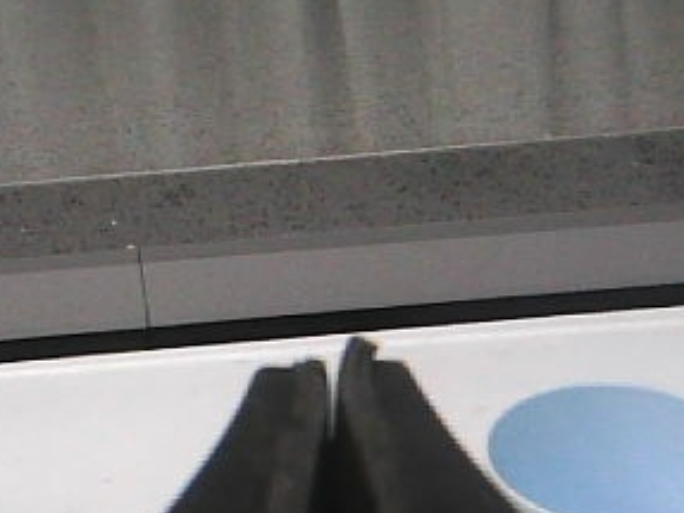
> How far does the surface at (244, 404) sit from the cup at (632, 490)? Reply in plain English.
Just about 289 mm.
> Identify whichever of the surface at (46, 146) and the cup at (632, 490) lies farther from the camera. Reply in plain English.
Farther: the surface at (46, 146)
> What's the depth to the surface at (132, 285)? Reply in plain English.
Its depth is about 591 mm.
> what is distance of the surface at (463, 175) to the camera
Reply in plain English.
About 567 mm from the camera.
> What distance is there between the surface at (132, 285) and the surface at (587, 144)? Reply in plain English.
Estimated: 236 mm.
